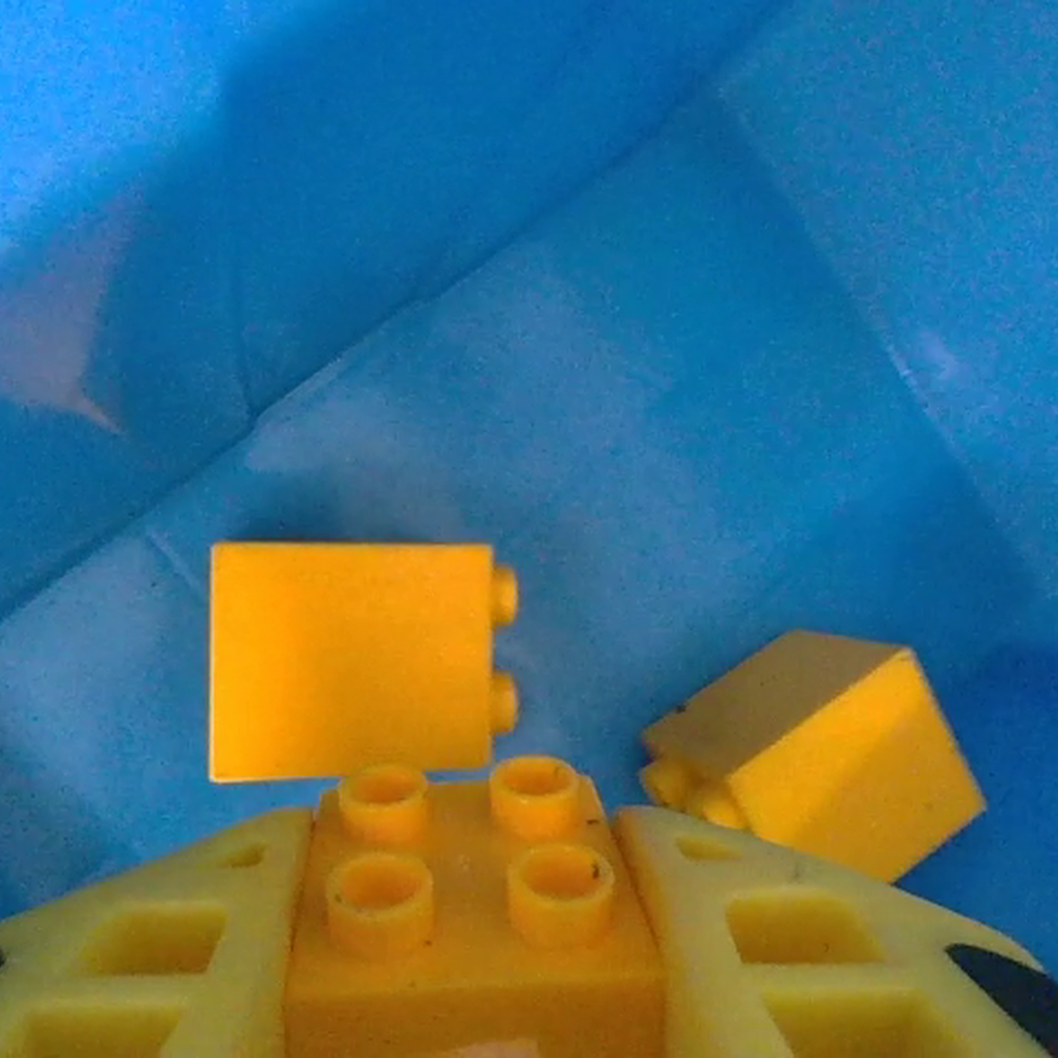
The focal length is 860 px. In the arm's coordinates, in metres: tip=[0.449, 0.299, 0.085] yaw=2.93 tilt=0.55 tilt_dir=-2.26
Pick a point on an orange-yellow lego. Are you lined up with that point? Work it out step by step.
Orange-yellow lego: pixel (472, 926)
Where the gripper would land: (473, 855)
Error right in the picture ≈ -0.006 m
Error up in the picture ≈ 0.001 m
Picture right, in the arm's axes = (cos(yaw), sin(yaw)) = (cos(2.93), sin(2.93)) = (-0.978, 0.210)
Picture up, in the arm's axes = (-sin(yaw), cos(yaw)) = (-0.210, -0.978)
Move = error right · picture right + error up · picture up = -0.006 · (-0.978, 0.210) + 0.001 · (-0.210, -0.978) = (0.006, -0.002) m
Goal = tip + move = (0.449, 0.299) + (0.006, -0.002) = (0.455, 0.297) m
Distance to move = √(0.006² + (-0.002)²) = 0.006 m
Lined up (within 0.02 m)? 0.006 < 0.02, so yes
